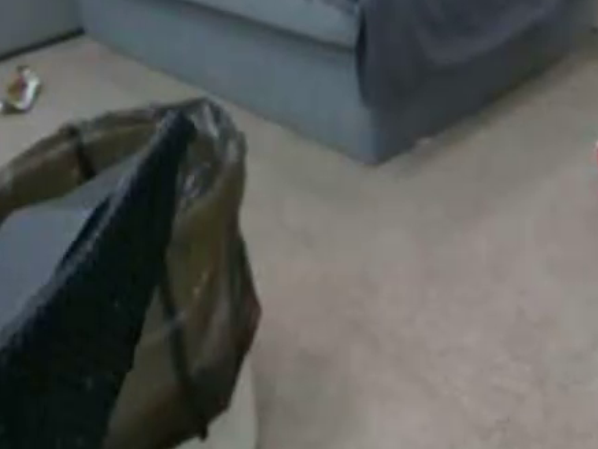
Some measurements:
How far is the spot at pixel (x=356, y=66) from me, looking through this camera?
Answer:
Approx. 1.064 meters.
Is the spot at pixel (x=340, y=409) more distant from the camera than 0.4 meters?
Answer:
Yes.
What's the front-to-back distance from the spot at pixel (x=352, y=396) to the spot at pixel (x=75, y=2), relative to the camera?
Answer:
Approx. 1.449 meters.
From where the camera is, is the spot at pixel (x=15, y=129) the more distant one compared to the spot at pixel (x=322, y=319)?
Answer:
Yes.
